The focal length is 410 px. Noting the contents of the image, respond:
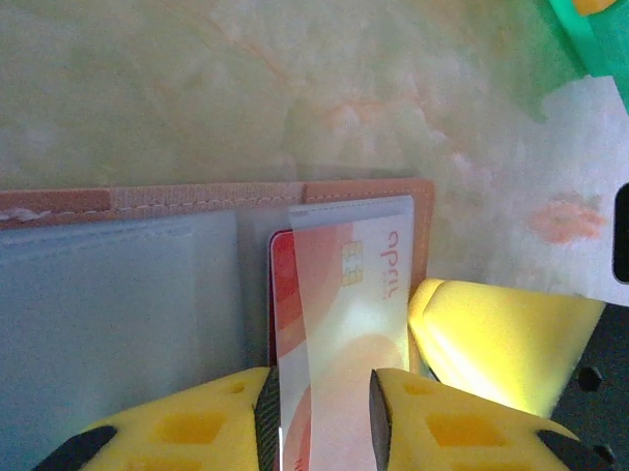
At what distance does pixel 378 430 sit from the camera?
89 millimetres

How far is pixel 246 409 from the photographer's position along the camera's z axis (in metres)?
0.07

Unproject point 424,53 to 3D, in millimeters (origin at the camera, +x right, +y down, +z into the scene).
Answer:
(37, -61, 135)

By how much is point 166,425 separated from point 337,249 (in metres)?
0.06

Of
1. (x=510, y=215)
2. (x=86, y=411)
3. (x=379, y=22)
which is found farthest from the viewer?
(x=510, y=215)

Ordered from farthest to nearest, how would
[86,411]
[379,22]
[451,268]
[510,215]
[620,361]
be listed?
[510,215] > [451,268] > [379,22] > [620,361] > [86,411]

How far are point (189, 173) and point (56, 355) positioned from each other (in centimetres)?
4.1

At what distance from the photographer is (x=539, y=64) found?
7.98 inches

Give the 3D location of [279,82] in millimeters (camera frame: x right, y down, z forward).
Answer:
(-8, -36, 97)

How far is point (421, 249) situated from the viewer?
0.478 feet

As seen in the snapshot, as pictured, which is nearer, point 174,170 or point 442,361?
point 174,170

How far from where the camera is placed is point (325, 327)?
104 mm

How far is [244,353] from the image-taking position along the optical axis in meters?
0.10

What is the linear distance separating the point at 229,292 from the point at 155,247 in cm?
1.9

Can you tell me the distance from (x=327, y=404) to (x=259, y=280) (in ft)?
0.13

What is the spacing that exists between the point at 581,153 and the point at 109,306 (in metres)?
0.30

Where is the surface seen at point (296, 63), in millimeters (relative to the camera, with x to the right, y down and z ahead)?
(-4, -42, 100)

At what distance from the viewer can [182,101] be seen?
3.21 inches

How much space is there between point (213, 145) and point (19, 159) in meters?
0.04

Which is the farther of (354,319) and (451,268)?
(451,268)

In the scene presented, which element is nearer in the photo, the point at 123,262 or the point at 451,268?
the point at 123,262

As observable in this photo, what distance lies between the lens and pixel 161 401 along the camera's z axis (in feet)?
0.24

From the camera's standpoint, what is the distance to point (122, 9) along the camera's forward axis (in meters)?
0.07
